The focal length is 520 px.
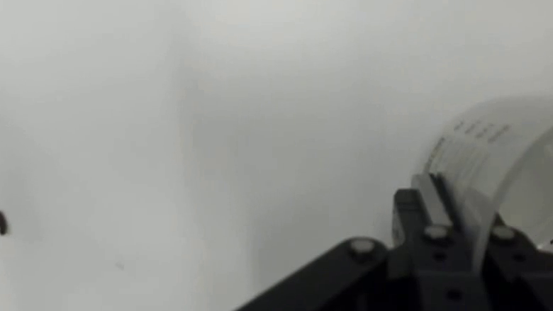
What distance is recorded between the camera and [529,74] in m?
0.20

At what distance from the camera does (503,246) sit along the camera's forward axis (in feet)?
0.39

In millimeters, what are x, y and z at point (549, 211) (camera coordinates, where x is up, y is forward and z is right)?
(-24, 206, 114)

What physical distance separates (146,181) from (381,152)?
9.6 cm

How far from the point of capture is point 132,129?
21.7 centimetres

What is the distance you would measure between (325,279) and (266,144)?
0.11 metres

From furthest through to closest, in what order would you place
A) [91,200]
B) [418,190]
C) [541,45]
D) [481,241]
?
1. [91,200]
2. [541,45]
3. [418,190]
4. [481,241]

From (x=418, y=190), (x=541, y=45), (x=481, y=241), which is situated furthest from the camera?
(x=541, y=45)

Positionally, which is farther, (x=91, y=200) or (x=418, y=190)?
(x=91, y=200)

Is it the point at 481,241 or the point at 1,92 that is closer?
the point at 481,241

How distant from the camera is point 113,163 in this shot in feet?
0.72

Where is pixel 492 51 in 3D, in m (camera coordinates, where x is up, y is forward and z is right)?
(0.042, 0.202, 0.087)

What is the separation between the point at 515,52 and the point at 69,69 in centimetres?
17.8

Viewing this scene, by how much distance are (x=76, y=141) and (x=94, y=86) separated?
2.3 cm

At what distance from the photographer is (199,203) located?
0.22 metres

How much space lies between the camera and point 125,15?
0.697 feet

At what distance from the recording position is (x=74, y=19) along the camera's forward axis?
0.703 feet

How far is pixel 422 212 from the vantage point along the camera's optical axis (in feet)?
0.48

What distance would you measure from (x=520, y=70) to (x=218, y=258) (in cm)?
14.7

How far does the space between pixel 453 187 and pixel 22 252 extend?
17.6 centimetres

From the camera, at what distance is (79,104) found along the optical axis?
21.8cm

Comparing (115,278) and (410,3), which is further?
(115,278)

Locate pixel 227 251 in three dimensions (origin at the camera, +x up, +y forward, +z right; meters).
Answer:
(-0.040, 0.221, -0.020)
